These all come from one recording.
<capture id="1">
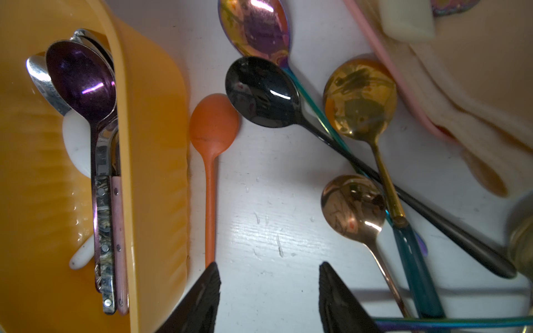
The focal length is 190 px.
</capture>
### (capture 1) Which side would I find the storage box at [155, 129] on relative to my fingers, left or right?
The answer is left.

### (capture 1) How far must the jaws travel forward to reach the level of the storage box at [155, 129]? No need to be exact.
The storage box at [155, 129]: 46 millimetres.

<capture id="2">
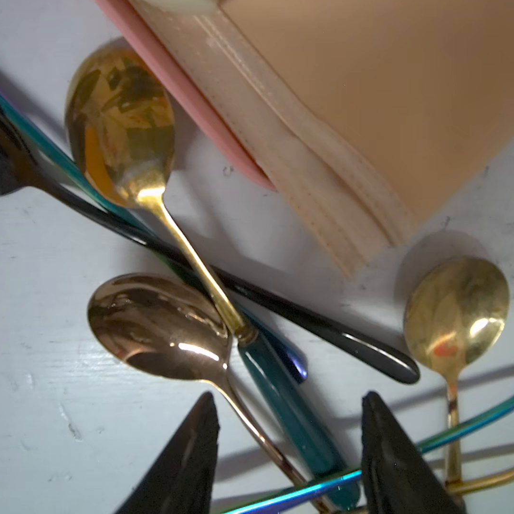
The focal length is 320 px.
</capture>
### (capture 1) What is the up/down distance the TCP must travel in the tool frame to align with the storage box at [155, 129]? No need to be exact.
56 millimetres up relative to the gripper axis.

